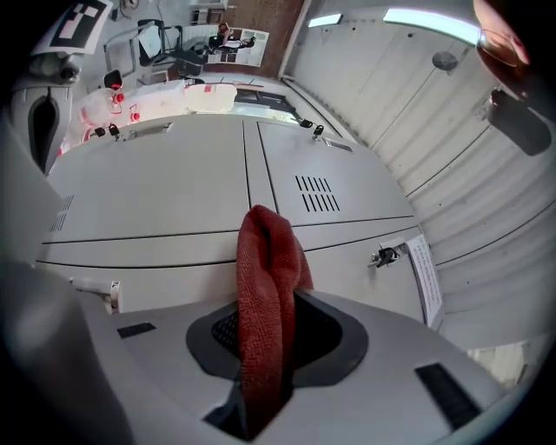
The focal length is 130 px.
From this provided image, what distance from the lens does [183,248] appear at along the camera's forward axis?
0.363 feet

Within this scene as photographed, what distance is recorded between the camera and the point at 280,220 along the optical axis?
0.111 meters

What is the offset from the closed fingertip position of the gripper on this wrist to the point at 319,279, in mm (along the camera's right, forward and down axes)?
(51, 29, 10)

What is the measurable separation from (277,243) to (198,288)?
0.272 ft

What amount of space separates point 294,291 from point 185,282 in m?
0.096

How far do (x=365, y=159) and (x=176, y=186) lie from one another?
1.486 feet

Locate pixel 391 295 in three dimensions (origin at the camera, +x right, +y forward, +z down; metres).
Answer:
(0.175, 0.151, 0.112)

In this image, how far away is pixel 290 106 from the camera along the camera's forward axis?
2425mm

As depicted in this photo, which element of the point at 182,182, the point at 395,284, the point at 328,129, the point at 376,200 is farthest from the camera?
the point at 328,129

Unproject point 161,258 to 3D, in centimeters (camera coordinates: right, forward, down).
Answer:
(-11.4, 9.9, 3.4)

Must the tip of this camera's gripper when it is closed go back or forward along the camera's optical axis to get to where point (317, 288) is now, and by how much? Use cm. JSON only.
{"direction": "forward", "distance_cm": 2.3}

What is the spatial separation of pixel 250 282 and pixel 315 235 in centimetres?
10.4

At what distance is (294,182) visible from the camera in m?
0.190

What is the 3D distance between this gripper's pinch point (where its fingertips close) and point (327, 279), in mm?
71

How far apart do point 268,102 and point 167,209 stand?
342.0cm

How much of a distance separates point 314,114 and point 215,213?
2565 millimetres

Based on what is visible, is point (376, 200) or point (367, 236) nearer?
point (367, 236)

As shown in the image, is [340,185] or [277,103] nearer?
[340,185]

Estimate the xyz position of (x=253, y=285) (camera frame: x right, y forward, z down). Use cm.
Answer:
(-1.6, 7.9, 4.0)

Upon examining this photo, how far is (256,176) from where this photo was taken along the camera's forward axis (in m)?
0.175

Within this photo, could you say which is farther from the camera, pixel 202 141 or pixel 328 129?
pixel 328 129

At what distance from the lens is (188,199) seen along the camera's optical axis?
0.436 feet

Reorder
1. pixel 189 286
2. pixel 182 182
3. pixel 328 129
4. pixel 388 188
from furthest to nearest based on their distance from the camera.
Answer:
1. pixel 328 129
2. pixel 388 188
3. pixel 182 182
4. pixel 189 286

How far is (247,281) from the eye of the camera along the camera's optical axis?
0.080 meters

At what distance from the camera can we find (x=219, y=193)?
0.147 metres

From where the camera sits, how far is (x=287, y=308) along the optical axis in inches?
3.16

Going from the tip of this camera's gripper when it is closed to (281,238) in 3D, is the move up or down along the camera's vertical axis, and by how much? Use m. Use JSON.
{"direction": "up", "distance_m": 0.040}
